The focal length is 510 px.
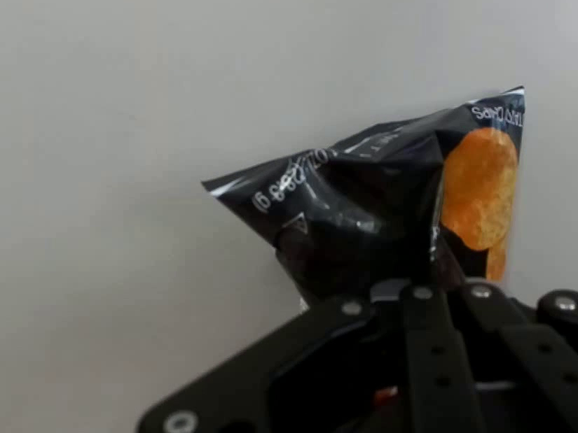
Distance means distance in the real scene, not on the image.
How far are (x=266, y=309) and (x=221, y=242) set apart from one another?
0.119 feet

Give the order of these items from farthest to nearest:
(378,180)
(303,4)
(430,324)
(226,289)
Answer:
(226,289), (303,4), (378,180), (430,324)

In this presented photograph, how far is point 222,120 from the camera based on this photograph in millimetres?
201

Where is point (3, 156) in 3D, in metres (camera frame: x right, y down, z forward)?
(-0.107, -0.023, 0.202)

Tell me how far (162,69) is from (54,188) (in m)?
0.063

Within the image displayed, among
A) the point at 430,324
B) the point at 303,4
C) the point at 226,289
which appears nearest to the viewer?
the point at 430,324

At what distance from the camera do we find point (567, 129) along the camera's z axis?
8.16 inches

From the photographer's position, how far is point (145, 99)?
0.198 metres

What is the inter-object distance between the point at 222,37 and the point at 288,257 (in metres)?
0.092

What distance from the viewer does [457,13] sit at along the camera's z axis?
0.194m

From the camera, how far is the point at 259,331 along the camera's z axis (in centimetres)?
22.7

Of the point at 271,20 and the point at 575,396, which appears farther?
the point at 271,20

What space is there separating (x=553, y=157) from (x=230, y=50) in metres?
0.141

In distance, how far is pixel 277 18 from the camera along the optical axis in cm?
19.2

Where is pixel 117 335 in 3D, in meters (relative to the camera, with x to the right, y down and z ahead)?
(-0.072, 0.051, 0.224)

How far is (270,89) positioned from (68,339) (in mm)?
135

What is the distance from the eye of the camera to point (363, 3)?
0.629 feet

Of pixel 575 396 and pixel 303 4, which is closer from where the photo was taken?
pixel 575 396

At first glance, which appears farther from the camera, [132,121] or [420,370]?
[132,121]

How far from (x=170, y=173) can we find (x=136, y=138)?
0.71 inches

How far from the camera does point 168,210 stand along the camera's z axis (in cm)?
21.0

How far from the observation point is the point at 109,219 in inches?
8.27

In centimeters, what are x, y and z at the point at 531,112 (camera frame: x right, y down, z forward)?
(10.1, -4.3, 20.5)
